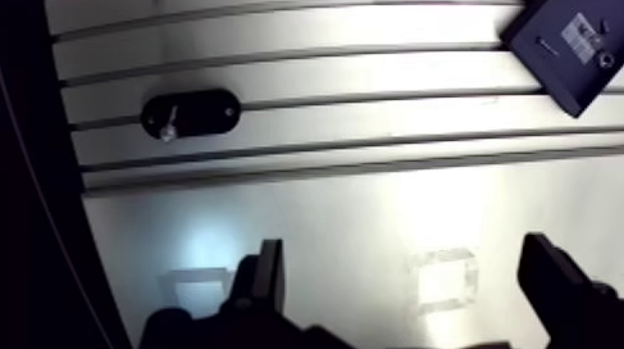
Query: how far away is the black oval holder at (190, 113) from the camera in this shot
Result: 48.2 centimeters
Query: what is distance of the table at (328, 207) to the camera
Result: 53.7 centimeters
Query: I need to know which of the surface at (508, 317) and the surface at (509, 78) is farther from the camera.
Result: the surface at (508, 317)
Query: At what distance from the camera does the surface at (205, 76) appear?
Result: 48.3 centimeters
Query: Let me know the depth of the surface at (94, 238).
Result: 55.2 centimeters
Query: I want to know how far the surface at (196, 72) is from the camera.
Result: 48.1 centimeters
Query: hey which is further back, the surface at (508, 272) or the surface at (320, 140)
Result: the surface at (508, 272)
